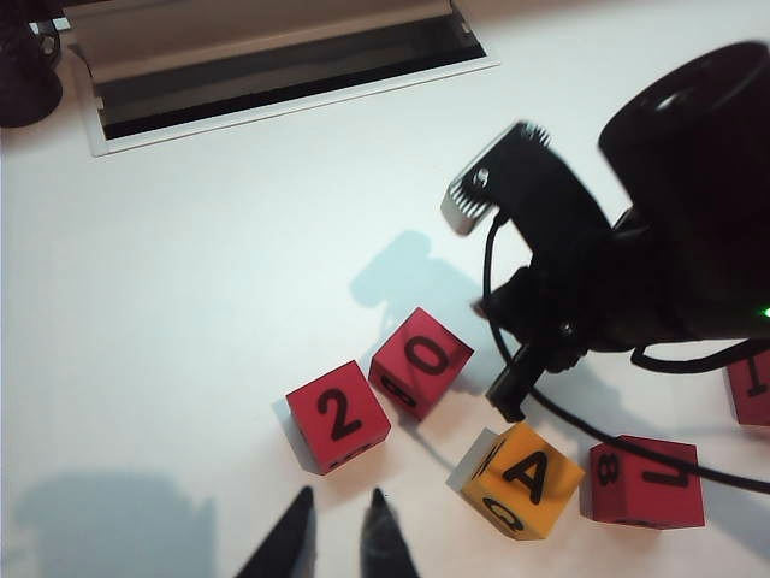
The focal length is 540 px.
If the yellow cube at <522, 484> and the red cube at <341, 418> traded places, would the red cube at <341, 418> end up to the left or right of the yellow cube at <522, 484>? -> right
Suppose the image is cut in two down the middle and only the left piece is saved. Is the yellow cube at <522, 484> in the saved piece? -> no
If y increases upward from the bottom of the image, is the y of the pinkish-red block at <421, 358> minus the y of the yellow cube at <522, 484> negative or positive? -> positive
